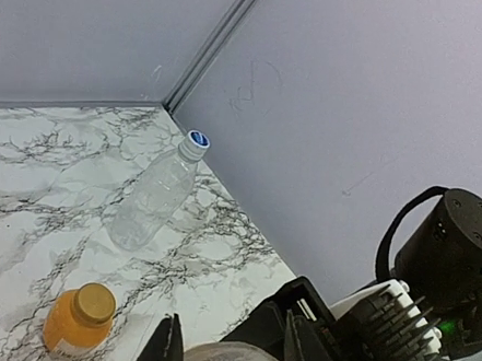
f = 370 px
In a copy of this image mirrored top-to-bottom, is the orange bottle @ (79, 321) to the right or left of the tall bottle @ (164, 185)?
left
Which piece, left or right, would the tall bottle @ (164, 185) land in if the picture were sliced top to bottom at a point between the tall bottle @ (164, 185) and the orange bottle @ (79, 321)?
right
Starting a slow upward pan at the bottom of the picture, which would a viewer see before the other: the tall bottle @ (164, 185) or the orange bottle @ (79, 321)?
the orange bottle
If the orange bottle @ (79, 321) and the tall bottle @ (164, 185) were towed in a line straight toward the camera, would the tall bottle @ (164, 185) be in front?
no
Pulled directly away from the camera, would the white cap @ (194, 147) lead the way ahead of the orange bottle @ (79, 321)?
yes
